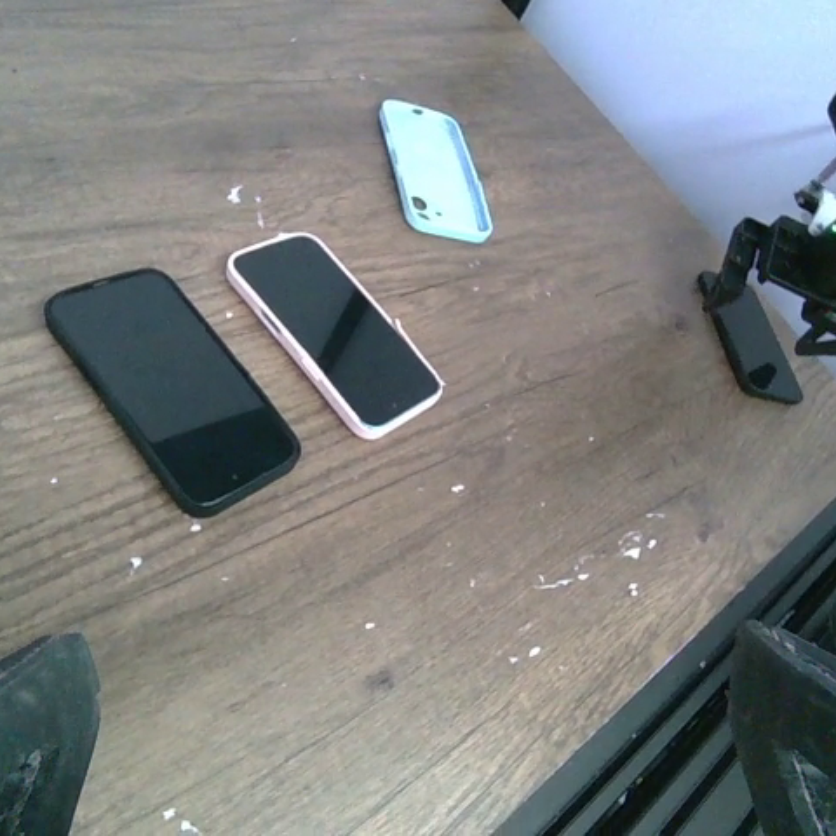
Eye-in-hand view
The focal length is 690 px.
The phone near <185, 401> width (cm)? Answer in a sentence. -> To grasp the phone near <185, 401>, the gripper must open about 7.5 centimeters.
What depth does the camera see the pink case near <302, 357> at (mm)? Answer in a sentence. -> The pink case near <302, 357> lies at roughly 414 millimeters from the camera.
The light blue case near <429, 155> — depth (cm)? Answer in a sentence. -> In camera coordinates, the light blue case near <429, 155> has a depth of 58.7 centimeters.
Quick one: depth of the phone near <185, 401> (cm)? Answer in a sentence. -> From the viewpoint of this photo, the phone near <185, 401> is 36.7 centimeters away.
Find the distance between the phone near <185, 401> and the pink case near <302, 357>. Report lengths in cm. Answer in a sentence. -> The distance of the phone near <185, 401> from the pink case near <302, 357> is about 7.8 centimeters.
